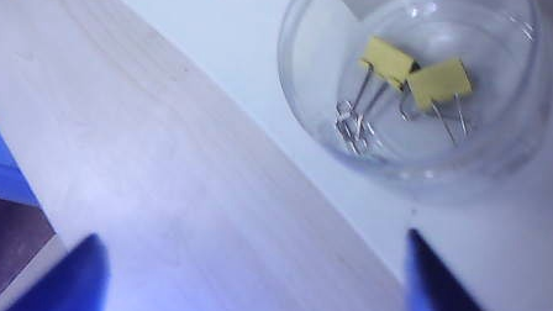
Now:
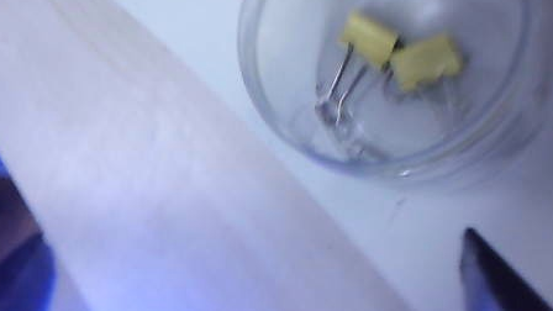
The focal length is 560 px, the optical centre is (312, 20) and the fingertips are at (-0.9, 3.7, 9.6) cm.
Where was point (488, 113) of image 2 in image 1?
[496, 129]
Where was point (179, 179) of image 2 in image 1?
[197, 192]
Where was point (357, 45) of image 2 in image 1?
[377, 65]
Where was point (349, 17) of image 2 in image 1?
[370, 41]
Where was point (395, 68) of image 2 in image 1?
[412, 87]
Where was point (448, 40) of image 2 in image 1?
[461, 62]
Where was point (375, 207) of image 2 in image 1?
[391, 216]
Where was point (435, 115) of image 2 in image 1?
[447, 131]
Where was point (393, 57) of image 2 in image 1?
[410, 77]
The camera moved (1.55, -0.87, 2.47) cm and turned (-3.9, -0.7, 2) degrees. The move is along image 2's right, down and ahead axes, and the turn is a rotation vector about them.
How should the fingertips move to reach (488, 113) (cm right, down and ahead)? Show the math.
Match in image 1: (496, 129)
Lens distortion: small
Corrected for the turn = (496, 129) rotated by (3.9, 0.7, -2) degrees = (505, 84)
Disparity in y = 84 − 113 = -29 px
Pixels from centre = 84 − 20 = 64 px
Depth = (focal length × move down − pixels from centre × move ahead) / disparity = (560 × (-0.87) − 64 × 2.47) / (-29) = (-487.2 − 158.08) / (-29) = -645.28 / (-29) = 22.3 cm
Right of the camera = (x − centre x) × depth / focal length = (488 − 312) × 22.3 / 560 = 7.0 cm
Down from the camera = (y − centre y) × depth / focal length = (113 − 20) × 22.3 / 560 = 3.7 cm
Offset = (right, down, depth) − fingertips = (7.0, 3.7, 22.3) − (-0.9, 3.7, 9.6) = (7.9, 0.0, 12.7) cm
Would closing now pinch that exact spot? no
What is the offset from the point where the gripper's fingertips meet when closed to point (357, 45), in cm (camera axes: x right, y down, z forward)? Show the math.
Match in image 1: (377, 65)
Lens distortion: small
Corrected for the turn = (377, 65) rotated by (3.9, 0.7, -2) degrees = (385, 24)
Disparity in x = 385 − 357 = 28 px
Pixels from centre = 385 − 312 = 73 px
Depth = (focal length × move right − pixels from centre × move ahead) / disparity = (560 × 1.55 − 73 × 2.47) / 28 = (868 − 180.31) / 28 = 687.69 / 28 = 24.6 cm
Right of the camera = (x − centre x) × depth / focal length = (357 − 312) × 24.6 / 560 = 2.0 cm
Down from the camera = (y − centre y) × depth / focal length = (45 − 20) × 24.6 / 560 = 1.1 cm
Offset = (right, down, depth) − fingertips = (2.0, 1.1, 24.6) − (-0.9, 3.7, 9.6) = (2.9, -2.6, 15.0) cm
Would closing now pinch that exact spot? no
